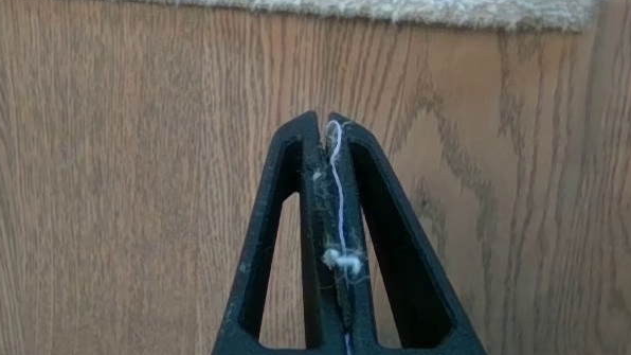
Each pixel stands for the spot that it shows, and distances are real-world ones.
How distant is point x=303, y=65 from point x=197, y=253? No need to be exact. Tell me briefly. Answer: The distance is about 16 centimetres.
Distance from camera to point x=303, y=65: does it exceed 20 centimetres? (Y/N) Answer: Y
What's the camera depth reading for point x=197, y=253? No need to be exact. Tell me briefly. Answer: 48 centimetres, roughly.
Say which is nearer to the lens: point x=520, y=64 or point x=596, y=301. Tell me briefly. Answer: Going with point x=520, y=64.
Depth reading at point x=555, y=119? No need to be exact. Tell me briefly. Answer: I'd estimate 45 centimetres.
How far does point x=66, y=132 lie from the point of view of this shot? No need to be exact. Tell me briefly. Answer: It's about 44 centimetres away.
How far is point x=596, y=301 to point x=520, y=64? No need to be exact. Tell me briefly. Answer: My estimate is 19 centimetres.
